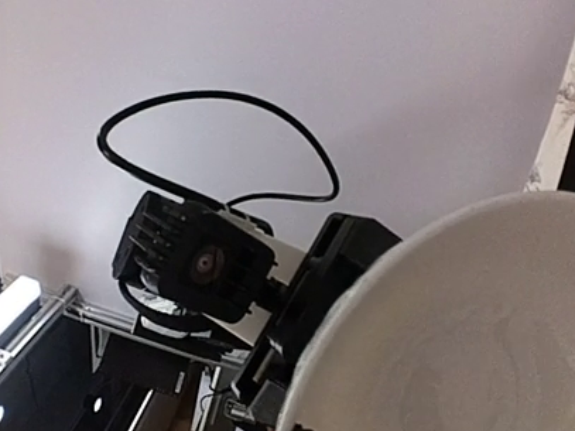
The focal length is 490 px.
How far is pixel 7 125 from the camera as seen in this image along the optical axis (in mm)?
798

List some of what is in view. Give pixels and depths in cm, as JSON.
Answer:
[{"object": "bowl", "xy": [505, 382], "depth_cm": 12.3}]

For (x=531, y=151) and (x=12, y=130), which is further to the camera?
(x=12, y=130)

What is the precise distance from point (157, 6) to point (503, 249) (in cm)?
69.9

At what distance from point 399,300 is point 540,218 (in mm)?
37

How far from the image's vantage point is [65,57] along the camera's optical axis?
0.728 m

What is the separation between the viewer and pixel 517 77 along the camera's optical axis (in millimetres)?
637

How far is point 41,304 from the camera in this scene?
2.855 feet

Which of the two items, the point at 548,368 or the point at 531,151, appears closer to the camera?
the point at 548,368

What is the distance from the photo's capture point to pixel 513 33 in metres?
0.614

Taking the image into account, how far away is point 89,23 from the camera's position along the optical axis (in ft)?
2.288

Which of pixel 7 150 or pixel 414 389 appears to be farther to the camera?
pixel 7 150

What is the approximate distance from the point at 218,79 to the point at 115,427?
5.031 metres

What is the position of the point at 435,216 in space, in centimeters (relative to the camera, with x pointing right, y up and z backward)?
(23.2, -0.3, -74.1)

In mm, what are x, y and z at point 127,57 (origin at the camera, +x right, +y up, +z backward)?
(-251, 250, -713)

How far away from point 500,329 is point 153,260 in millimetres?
115

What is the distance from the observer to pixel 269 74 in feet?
2.276

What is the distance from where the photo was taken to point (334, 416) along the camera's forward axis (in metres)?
0.106
